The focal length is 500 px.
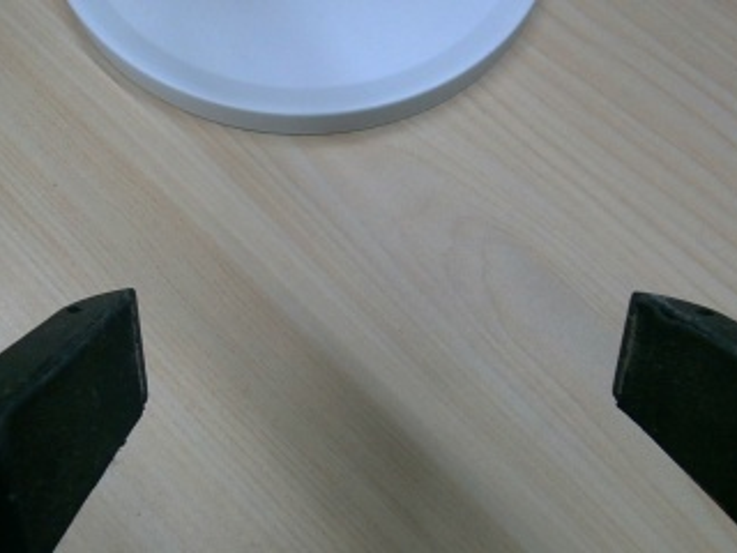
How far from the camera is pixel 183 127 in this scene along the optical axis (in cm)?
18.2

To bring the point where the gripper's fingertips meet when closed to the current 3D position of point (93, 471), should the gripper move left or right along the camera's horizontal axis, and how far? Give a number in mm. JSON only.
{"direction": "left", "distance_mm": 43}

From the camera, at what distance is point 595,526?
0.16m

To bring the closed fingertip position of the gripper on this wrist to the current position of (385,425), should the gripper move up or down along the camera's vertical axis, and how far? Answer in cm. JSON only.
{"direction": "down", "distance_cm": 4.2}

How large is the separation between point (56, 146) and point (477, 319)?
0.537ft

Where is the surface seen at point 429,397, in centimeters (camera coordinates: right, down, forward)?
(2.0, 4.0, 16.6)

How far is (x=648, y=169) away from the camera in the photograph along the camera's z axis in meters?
0.20

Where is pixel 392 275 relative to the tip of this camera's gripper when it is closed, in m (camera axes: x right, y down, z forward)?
(0.007, -0.007, 0.063)

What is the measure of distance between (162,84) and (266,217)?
0.202ft

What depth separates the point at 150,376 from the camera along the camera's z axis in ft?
0.52

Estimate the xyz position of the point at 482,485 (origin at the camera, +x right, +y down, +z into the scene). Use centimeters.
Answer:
(3.6, 6.6, 16.1)

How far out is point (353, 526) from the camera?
0.15 m

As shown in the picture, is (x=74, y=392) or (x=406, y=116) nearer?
(x=74, y=392)

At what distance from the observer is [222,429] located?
157mm

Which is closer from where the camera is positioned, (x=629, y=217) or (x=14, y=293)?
(x=14, y=293)

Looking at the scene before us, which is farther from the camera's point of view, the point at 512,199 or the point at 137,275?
the point at 512,199

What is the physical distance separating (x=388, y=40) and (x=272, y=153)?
61mm

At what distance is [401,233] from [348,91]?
2.17 inches

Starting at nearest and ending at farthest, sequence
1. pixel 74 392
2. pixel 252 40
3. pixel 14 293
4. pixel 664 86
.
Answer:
pixel 74 392 < pixel 14 293 < pixel 252 40 < pixel 664 86

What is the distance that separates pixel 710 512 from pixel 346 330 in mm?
130

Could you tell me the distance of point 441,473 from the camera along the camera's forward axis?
0.16 meters

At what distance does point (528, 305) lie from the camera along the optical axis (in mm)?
178

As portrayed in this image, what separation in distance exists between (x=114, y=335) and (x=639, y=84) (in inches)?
8.46

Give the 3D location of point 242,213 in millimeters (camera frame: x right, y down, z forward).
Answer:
(-45, -23, 176)

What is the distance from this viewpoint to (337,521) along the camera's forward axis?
153 mm

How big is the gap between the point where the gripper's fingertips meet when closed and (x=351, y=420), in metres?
0.06

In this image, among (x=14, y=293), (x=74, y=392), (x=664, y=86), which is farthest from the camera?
(x=664, y=86)
